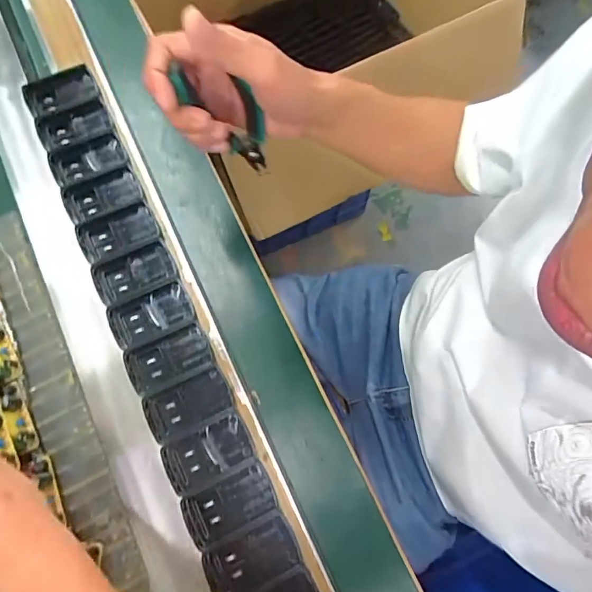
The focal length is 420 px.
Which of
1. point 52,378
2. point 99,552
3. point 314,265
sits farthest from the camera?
point 314,265

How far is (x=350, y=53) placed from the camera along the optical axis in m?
0.822

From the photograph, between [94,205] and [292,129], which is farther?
[94,205]

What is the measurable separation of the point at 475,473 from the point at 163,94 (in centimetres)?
41.8

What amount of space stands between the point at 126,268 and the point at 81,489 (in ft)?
0.667

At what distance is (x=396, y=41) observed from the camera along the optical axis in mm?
816

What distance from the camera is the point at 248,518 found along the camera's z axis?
0.335 m

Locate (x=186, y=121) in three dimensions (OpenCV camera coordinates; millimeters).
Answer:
(-81, -129, 313)

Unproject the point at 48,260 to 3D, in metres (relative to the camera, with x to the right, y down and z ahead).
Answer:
(-0.240, -0.034, 0.410)

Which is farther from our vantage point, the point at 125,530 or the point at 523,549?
the point at 125,530

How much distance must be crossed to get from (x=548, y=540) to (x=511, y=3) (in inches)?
23.99

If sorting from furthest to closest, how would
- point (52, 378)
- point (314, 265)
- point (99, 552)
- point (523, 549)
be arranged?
point (314, 265) → point (52, 378) → point (99, 552) → point (523, 549)

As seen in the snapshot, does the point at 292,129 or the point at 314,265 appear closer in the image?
the point at 292,129

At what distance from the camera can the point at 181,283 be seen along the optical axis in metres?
0.384

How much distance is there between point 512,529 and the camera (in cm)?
32.6

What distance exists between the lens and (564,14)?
129.7cm

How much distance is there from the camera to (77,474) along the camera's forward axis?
1.258ft

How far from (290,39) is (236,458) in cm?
76.2

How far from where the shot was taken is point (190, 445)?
350 mm

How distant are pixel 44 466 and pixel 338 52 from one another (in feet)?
2.702

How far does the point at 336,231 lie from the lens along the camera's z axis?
1187 millimetres

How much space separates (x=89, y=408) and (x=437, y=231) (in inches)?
39.33

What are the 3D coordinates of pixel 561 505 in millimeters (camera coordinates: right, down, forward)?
(162, 128, 259)
